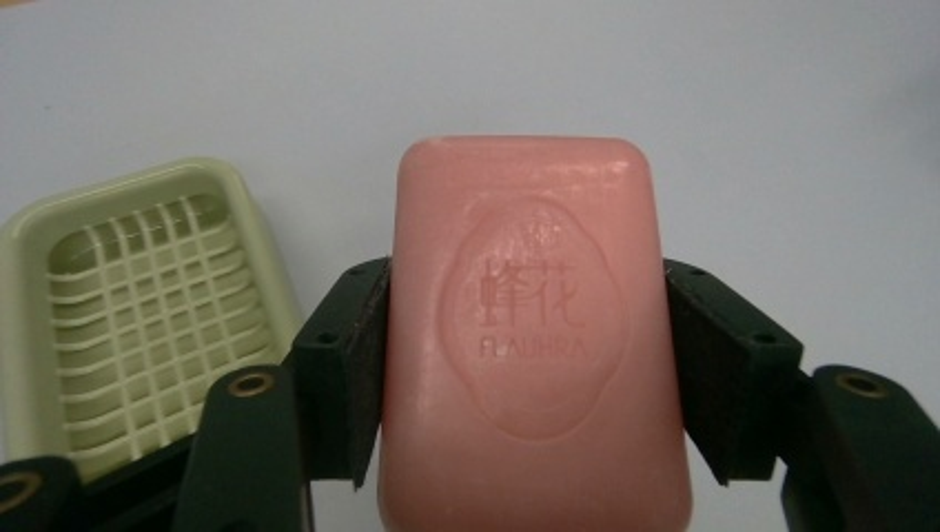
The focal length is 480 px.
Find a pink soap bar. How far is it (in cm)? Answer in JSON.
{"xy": [533, 444], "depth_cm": 7.0}
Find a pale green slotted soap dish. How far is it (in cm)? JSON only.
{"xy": [147, 304], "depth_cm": 17.9}
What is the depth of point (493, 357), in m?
0.07
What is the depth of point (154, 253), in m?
0.19
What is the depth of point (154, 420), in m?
0.16
